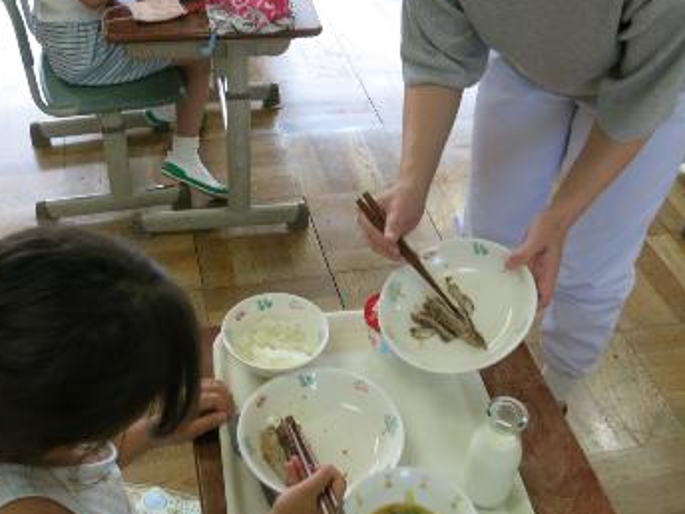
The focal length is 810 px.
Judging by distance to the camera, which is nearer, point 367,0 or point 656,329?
point 656,329

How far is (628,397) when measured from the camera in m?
2.09

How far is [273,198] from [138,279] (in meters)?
1.85

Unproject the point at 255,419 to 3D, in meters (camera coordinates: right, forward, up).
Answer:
(-0.11, 1.07, -0.21)

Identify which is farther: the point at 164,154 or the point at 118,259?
the point at 164,154

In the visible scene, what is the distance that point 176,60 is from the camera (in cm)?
221

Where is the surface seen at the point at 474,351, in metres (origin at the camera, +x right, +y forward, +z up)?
(0.19, 1.16, -0.13)

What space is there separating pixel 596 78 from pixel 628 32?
15 centimetres

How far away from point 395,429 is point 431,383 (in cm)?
12

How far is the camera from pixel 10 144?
9.05 feet

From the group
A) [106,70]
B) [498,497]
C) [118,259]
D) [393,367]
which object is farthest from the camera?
[106,70]

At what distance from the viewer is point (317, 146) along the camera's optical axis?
2.87m

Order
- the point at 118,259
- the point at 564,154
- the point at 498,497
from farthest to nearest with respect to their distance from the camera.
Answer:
the point at 564,154
the point at 498,497
the point at 118,259

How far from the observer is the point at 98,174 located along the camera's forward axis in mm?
2686

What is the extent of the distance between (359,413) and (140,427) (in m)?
0.30

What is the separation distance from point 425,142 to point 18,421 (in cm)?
84

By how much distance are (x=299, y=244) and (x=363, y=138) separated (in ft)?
2.03

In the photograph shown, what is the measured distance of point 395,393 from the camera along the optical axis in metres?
1.15

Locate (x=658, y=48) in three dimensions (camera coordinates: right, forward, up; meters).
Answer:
(0.42, 1.10, 0.28)

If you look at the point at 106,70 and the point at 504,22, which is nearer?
the point at 504,22

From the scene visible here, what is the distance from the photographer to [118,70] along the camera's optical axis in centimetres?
222

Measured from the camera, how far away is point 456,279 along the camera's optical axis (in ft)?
4.07

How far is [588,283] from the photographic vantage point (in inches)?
62.0
